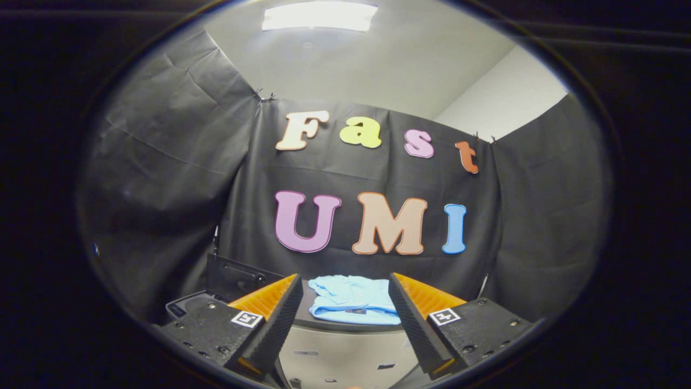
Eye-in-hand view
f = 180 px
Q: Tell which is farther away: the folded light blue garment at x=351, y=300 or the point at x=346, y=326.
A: folded light blue garment
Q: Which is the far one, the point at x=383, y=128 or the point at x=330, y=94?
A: point at x=330, y=94
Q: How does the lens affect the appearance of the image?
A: The wide-angle lens curves the scene and leaves a dark border around a rounded field of view.
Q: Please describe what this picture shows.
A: A fisheye view shows two gripper fingers in front of a folded piece of fabric, with black curtains behind it bearing large letters that spell "Fast UMI".
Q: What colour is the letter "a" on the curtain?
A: The letter "a" is yellow-green.
